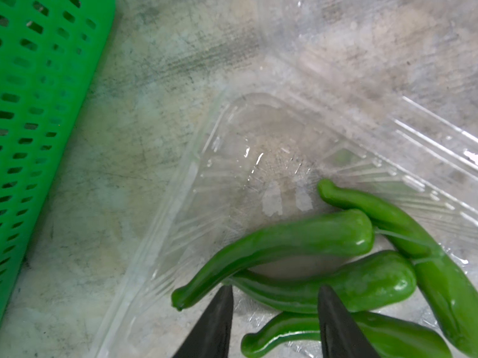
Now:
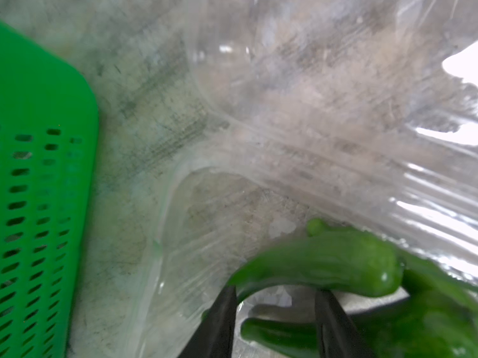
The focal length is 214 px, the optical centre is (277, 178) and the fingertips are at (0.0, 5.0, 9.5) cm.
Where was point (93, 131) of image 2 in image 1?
[107, 25]
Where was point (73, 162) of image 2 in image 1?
[84, 45]
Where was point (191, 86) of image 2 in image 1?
[225, 8]
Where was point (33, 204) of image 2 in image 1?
[36, 72]
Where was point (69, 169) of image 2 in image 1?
[78, 52]
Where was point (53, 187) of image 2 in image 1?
[59, 62]
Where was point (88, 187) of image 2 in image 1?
[89, 83]
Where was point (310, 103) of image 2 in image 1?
[334, 53]
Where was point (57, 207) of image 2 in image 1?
[58, 88]
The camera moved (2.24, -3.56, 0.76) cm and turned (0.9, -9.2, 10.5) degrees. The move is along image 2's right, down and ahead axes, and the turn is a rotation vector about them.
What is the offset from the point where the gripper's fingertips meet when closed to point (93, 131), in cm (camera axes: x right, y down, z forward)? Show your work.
In image 1: (107, 25)
Lens distortion: small, but non-square pixels can throw off triangulation
Depth ~ 12.9 cm
Right of the camera ~ -11.1 cm
Down from the camera ~ -2.6 cm
Offset = (right, down, depth) - fingertips = (-11.1, -2.6, 12.9) - (0.0, 5.0, 9.5) = (-11.1, -7.6, 3.4) cm
Would closing now pinch that exact spot? no
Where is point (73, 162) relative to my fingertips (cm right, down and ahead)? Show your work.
In image 1: (84, 45)
Lens distortion: small, but non-square pixels can throw off triangulation
Depth ~ 12.2 cm
Right of the camera = (x - centre x) * depth / focal length = (73 - 277) * 12.2 / 214 = -11.6 cm
Down from the camera = (y - centre y) * depth / focal length = (162 - 178) * 12.2 / 214 = -0.9 cm
Offset = (right, down, depth) - fingertips = (-11.6, -0.9, 12.2) - (0.0, 5.0, 9.5) = (-11.6, -5.9, 2.7) cm
Would closing now pinch that exact spot? no
